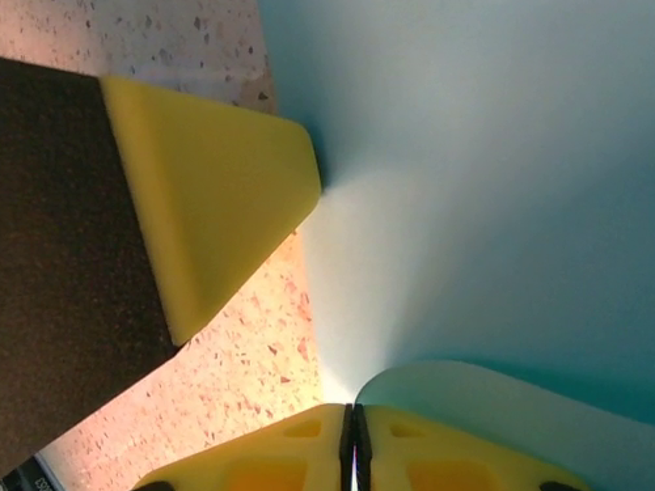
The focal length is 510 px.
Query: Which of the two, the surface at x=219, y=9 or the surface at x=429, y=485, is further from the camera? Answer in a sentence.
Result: That would be the surface at x=219, y=9.
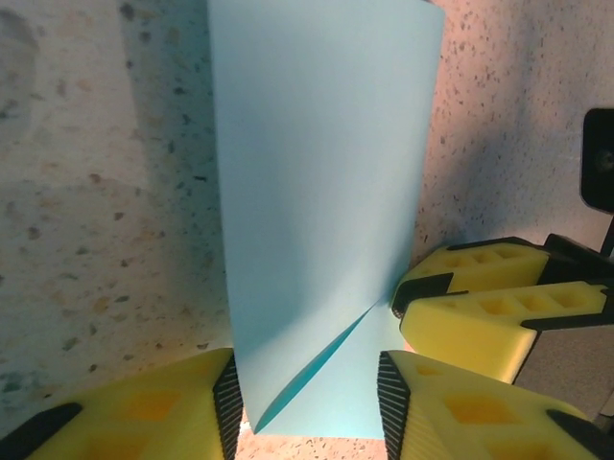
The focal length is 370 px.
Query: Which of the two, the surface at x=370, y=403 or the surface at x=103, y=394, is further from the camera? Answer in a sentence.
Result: That would be the surface at x=370, y=403.
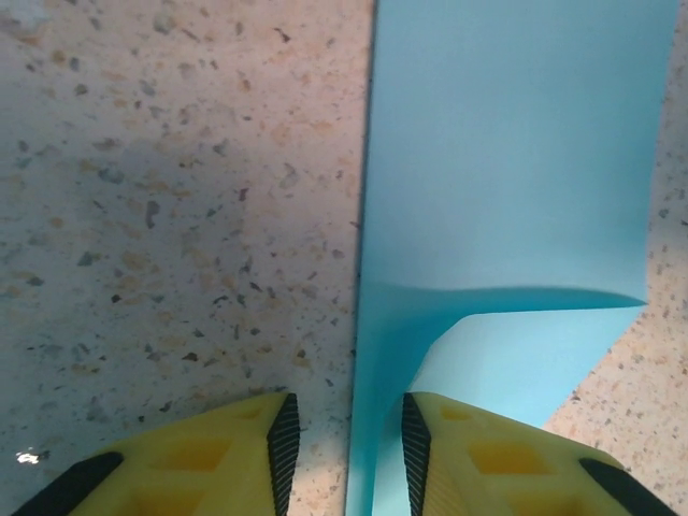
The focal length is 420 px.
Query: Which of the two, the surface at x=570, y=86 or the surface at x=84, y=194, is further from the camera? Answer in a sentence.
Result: That would be the surface at x=570, y=86.
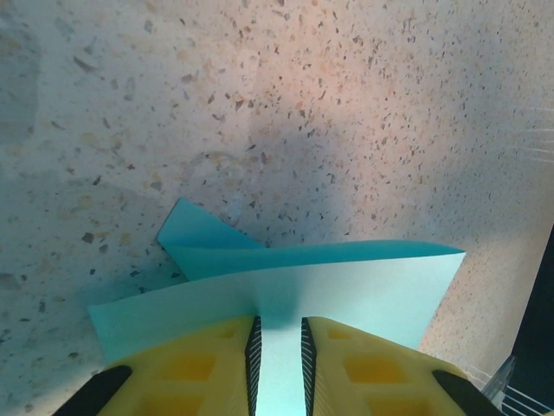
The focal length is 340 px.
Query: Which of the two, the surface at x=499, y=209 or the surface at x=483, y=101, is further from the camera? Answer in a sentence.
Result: That would be the surface at x=499, y=209.
